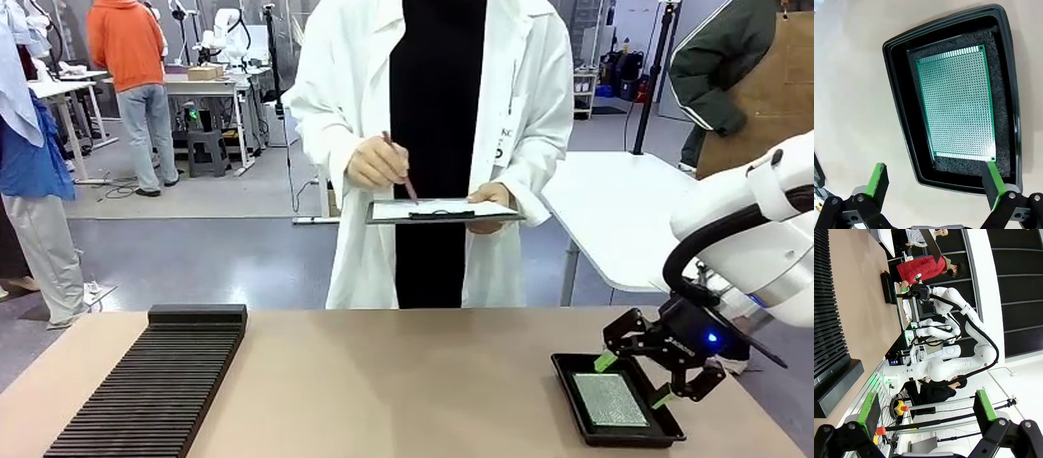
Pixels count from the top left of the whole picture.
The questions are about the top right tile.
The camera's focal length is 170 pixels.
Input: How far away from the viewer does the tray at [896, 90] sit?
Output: 19.7 centimetres
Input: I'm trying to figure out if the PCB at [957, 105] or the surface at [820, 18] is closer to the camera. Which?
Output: the PCB at [957, 105]
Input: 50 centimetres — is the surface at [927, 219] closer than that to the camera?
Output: yes
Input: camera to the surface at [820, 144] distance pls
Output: 49.3 centimetres
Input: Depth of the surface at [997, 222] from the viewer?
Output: 6.9 centimetres
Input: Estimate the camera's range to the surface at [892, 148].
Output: 28.4 centimetres
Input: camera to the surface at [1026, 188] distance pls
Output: 17.5 centimetres
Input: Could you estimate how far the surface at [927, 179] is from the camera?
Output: 21.8 centimetres
